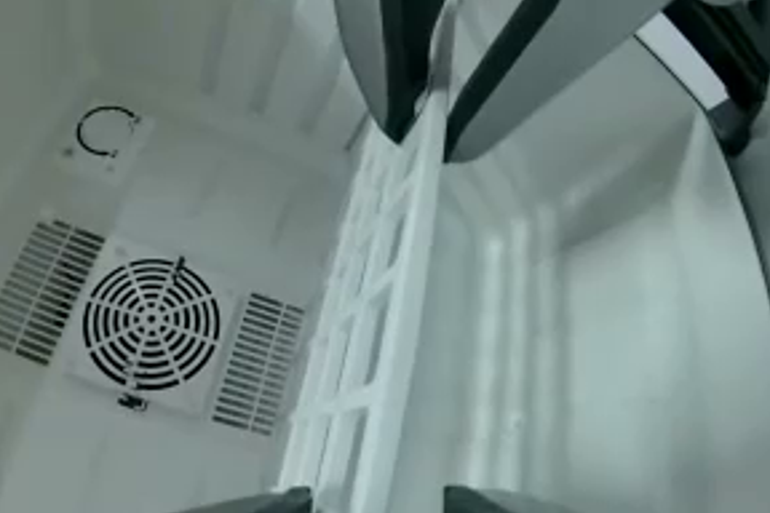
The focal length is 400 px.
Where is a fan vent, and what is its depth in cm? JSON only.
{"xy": [260, 356], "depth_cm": 25.2}
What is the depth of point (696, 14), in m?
0.172
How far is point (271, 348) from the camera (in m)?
0.257
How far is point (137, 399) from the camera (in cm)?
21.1
